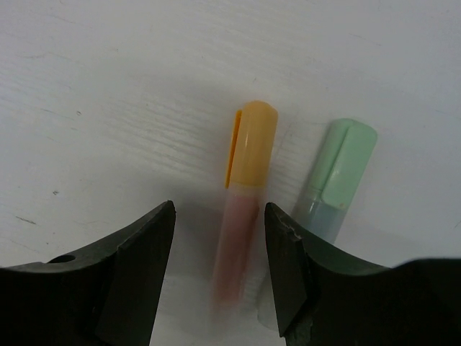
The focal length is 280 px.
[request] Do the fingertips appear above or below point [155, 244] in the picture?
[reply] In the picture, the fingertips are above point [155, 244].
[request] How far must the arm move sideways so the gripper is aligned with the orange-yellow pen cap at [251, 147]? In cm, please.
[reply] Around 1.6 cm to the right.
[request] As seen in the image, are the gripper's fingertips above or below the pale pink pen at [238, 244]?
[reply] The gripper's fingertips appear above the pale pink pen at [238, 244] in the image.
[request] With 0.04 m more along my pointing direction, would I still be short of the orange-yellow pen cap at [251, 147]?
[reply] No
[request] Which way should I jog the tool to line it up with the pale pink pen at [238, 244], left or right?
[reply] The pale pink pen at [238, 244]? right.
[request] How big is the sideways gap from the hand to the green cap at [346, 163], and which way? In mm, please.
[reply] 65 mm to the right, roughly.
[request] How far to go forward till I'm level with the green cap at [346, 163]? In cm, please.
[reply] Roughly 1.5 cm ahead of the tips.
